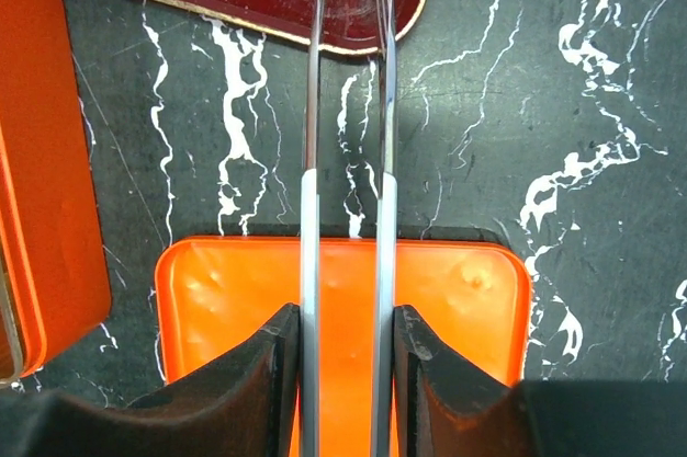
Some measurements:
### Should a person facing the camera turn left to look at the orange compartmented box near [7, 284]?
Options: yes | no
no

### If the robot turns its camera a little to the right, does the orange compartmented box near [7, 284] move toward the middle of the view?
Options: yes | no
no

